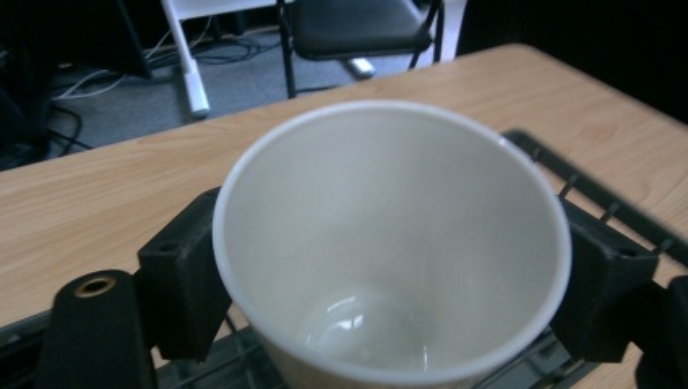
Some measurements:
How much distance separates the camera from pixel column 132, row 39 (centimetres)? That's 125.6 cm.
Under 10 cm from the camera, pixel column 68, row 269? no
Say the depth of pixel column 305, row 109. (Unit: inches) 14.4 in, roughly.
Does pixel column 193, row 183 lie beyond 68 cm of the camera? no
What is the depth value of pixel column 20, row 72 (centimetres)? Roughly 127.4 cm.
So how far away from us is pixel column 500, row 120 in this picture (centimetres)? The depth is 35.0 cm.
